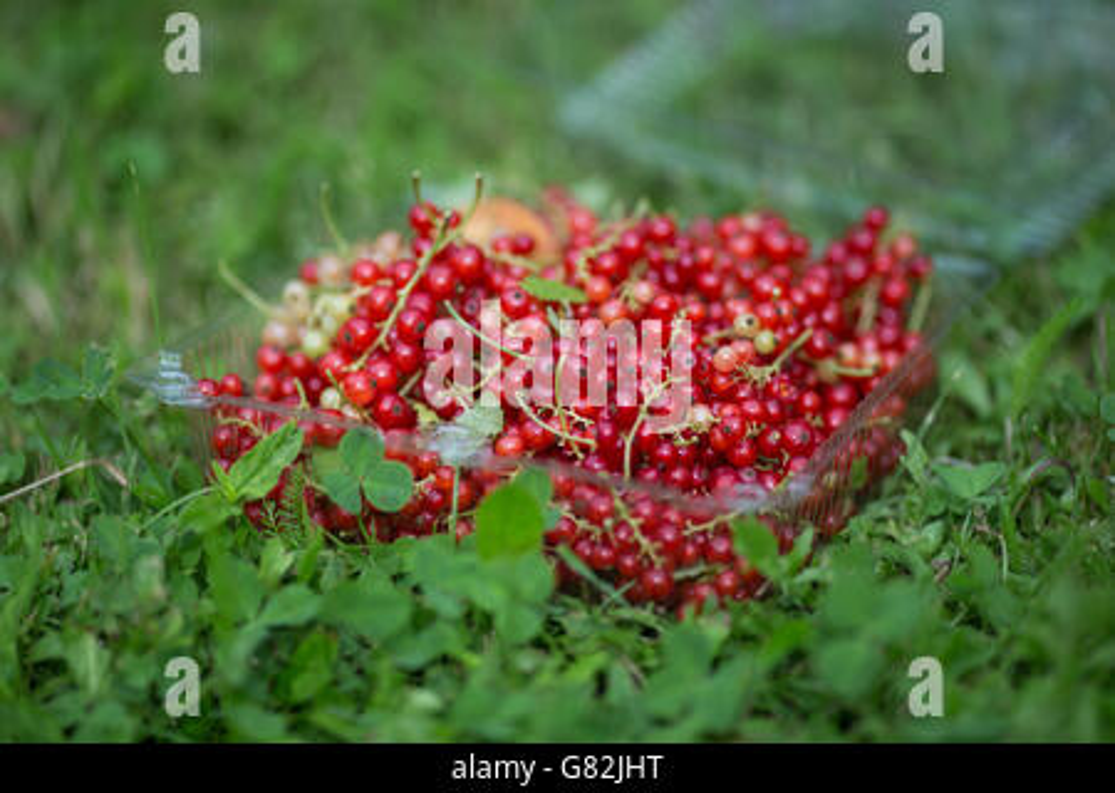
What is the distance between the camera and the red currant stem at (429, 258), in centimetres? Approx. 36.6 centimetres.
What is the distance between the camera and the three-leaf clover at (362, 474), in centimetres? Approx. 33.9 centimetres.
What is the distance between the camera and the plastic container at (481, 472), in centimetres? Approx. 33.4 centimetres.
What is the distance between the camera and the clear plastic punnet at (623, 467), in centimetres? Approx. 34.6 centimetres.
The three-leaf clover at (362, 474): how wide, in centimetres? Approx. 2.2 centimetres.
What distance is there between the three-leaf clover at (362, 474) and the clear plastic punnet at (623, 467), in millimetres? Approx. 57 millimetres.
